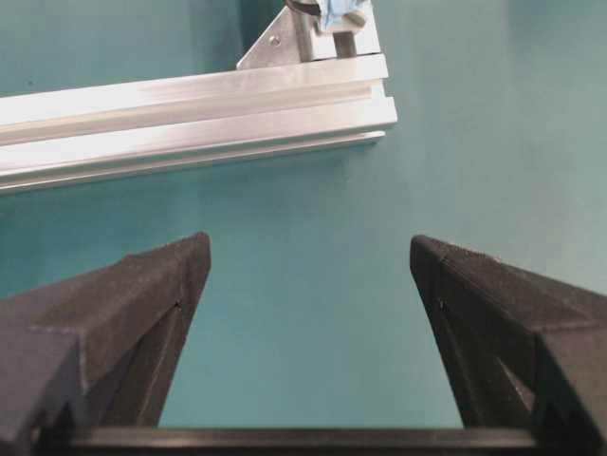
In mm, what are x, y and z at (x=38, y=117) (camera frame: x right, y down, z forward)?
(-96, -40, 226)

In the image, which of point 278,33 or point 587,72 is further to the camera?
point 587,72

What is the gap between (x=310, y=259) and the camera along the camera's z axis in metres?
0.26

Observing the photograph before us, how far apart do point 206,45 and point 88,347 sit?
0.676 ft

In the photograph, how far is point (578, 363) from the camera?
0.09 m

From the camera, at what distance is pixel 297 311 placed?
0.844 ft

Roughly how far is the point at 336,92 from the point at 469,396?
15.0 cm

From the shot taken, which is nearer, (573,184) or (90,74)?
(90,74)

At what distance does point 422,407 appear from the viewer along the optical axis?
0.26 metres

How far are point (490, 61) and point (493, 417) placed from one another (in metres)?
0.21

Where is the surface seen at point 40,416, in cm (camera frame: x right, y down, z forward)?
(-3.4, 2.6, 8.0)

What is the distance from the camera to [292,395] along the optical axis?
25.1cm

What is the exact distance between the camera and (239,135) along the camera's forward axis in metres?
0.23

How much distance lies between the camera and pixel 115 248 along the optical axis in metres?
0.25

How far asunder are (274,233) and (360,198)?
0.04 m

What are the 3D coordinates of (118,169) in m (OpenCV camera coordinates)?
(-0.070, -0.022, 0.243)

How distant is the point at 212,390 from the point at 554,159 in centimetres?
18.9

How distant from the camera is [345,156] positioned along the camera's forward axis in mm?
271

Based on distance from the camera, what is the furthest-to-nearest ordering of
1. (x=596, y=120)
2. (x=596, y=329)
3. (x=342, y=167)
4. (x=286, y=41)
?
(x=596, y=120) → (x=342, y=167) → (x=286, y=41) → (x=596, y=329)

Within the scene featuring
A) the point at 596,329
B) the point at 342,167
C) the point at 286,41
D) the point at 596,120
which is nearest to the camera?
the point at 596,329

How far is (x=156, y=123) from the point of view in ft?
0.77

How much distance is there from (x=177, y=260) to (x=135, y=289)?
0.02 m
